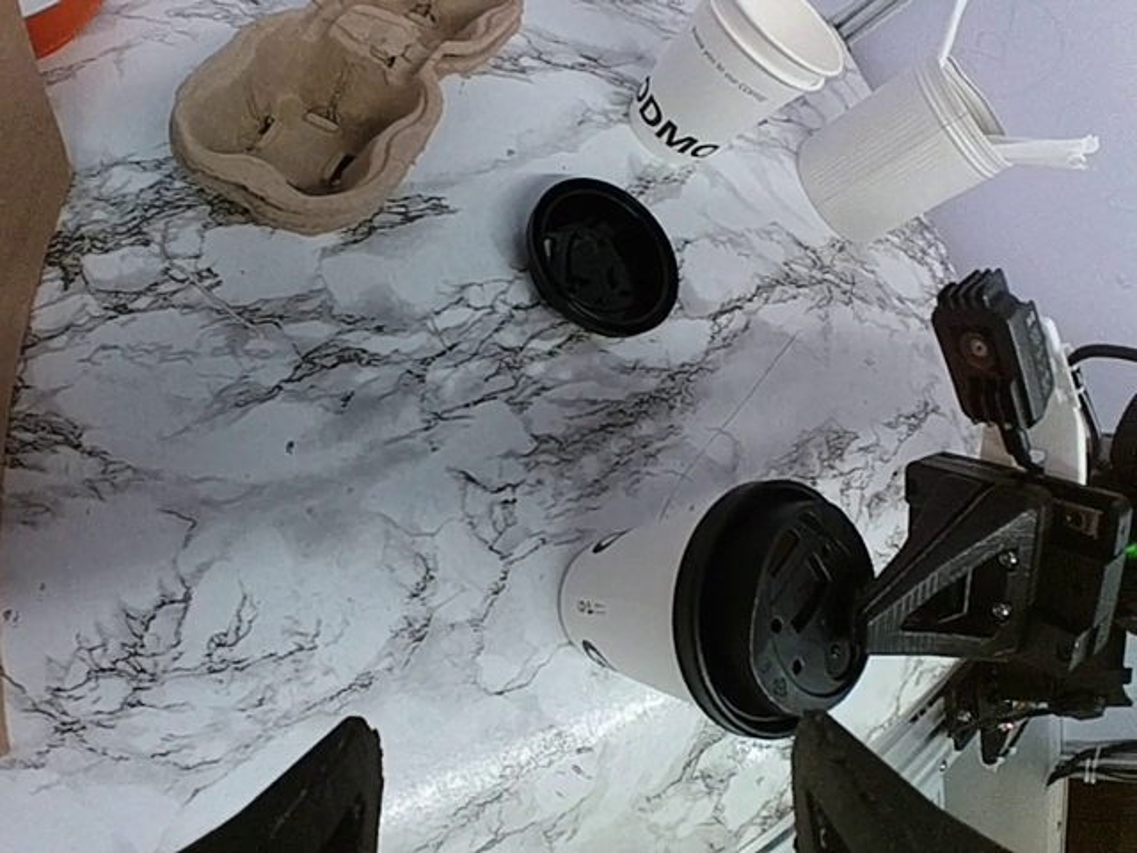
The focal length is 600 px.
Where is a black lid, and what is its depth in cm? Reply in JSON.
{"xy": [601, 256], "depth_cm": 32.0}
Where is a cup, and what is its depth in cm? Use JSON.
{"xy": [743, 57], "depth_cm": 26.8}
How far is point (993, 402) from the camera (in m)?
0.178
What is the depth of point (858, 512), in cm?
38.3
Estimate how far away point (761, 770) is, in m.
0.301
